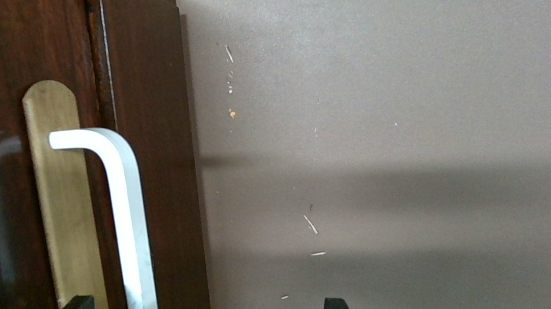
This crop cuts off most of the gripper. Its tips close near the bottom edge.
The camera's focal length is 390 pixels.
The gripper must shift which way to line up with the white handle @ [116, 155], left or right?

My answer: left.

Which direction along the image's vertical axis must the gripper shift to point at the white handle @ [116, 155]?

Up from the camera's view.

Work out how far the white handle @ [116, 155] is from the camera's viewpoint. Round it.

Close to 0.15 m.

